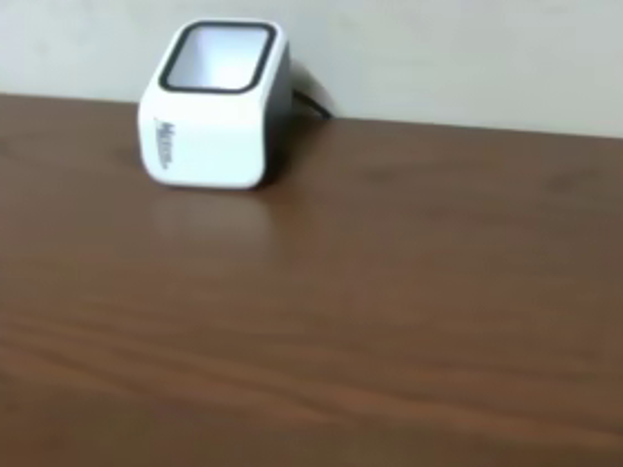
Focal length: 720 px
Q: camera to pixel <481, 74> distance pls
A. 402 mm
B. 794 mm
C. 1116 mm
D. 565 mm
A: D
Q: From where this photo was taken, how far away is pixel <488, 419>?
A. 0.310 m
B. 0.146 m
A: A
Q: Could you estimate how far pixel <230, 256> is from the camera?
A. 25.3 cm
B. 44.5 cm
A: B
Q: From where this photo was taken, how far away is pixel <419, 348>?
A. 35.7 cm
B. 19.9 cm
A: A
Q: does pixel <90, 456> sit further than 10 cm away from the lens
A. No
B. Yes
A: B
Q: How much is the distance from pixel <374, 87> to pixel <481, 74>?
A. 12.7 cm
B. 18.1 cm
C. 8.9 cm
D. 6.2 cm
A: C
